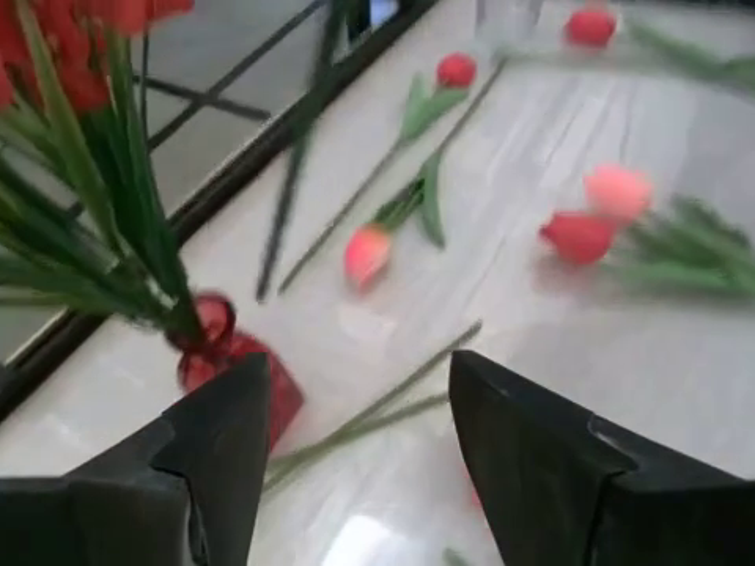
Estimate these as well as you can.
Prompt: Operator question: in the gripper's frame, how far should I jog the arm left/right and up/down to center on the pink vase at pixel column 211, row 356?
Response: Left: 61 millimetres, down: 62 millimetres.

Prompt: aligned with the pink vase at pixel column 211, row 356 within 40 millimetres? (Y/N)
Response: N.

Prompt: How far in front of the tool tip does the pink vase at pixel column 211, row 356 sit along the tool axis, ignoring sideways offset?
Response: 128 millimetres.

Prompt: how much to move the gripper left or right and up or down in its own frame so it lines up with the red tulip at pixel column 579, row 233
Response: Right: 170 millimetres, down: 27 millimetres.

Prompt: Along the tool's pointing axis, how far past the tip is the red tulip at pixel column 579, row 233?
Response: 241 millimetres.

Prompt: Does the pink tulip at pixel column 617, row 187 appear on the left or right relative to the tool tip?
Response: Right.

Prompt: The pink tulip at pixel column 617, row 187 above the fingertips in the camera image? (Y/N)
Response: Y.

